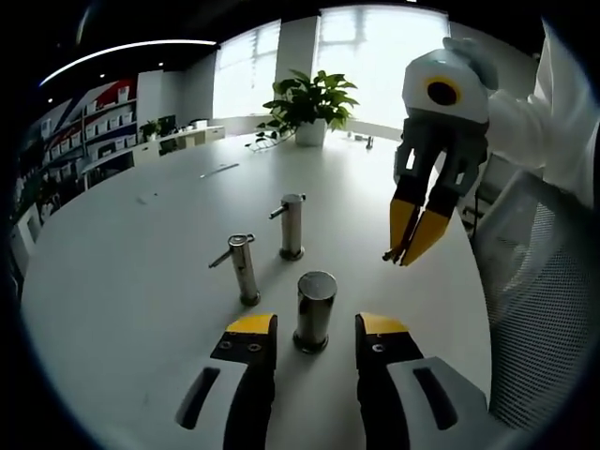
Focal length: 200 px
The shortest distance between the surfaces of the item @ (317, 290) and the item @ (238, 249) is 44 mm.
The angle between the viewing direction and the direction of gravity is 58 deg.
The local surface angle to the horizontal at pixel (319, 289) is 1 deg.
